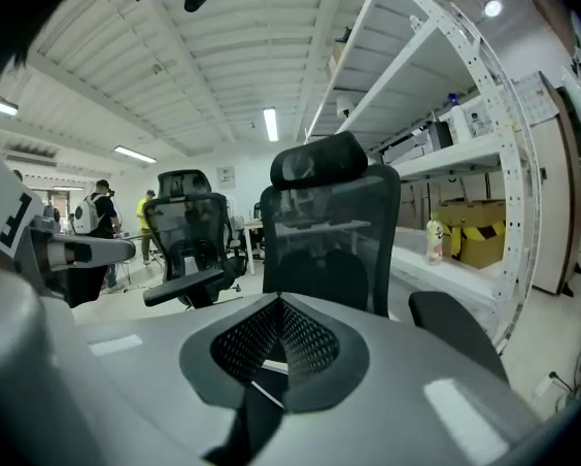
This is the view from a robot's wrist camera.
**I want to know how far the surface at <151, 228> is from the camera. Give it in cm.**
71.8 cm

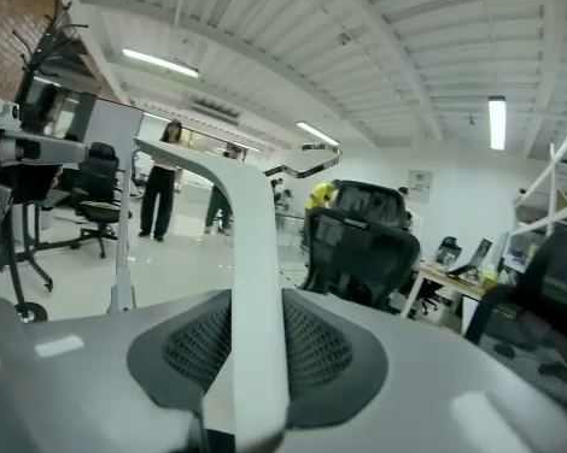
**I want to know how far the surface at <326, 40> is from the camera. Give it in cm.**
136.6 cm

